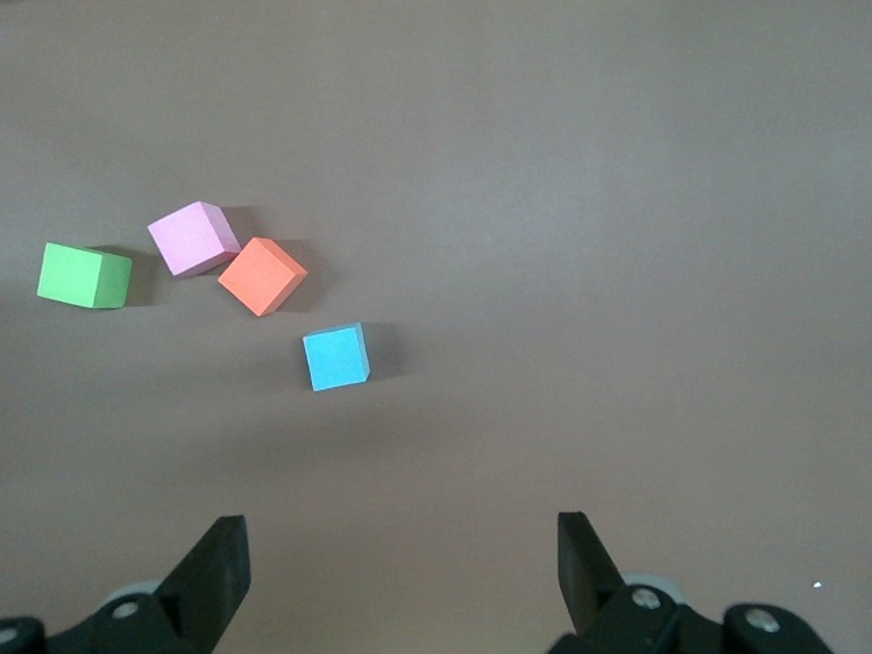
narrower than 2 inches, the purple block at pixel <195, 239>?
no
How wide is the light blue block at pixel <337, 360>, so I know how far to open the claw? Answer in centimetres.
6.3
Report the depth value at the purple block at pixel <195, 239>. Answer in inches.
22.0
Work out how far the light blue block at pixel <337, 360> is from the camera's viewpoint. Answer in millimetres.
574
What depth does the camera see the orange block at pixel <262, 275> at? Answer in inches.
22.2
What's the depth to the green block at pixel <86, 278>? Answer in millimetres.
561
